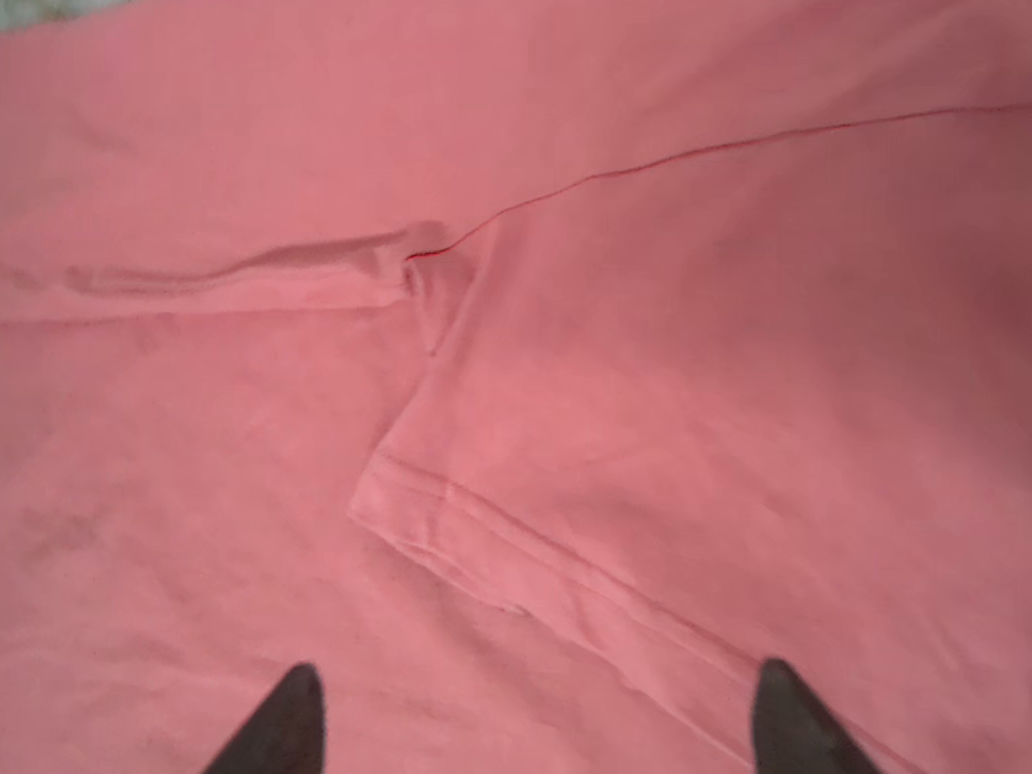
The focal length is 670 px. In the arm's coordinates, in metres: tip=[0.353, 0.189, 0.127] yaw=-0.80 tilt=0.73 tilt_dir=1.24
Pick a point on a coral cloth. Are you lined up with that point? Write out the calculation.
Coral cloth: pixel (536, 313)
Spot straight below the gripper: (673, 562)
Gap right in the image ≈ -0.041 m
Gap up in the image ≈ 0.070 m
Image right, in the arm's axes = (cos(yaw), sin(yaw)) = (cos(-0.80), sin(-0.80)) = (0.697, -0.717)
Image up, in the arm's axes = (-sin(yaw), cos(yaw)) = (0.717, 0.697)
Move = gap right × image right + gap up × image up = -0.041 × (0.697, -0.717) + 0.070 × (0.717, 0.697) = (0.022, 0.078) m
Goal = tip + move = (0.353, 0.189) + (0.022, 0.078) = (0.375, 0.267) m
Length of the move = √(0.022² + 0.078²) = 0.081 m
Lined up (within 0.02 m)? 0.081 ≥ 0.02, so no
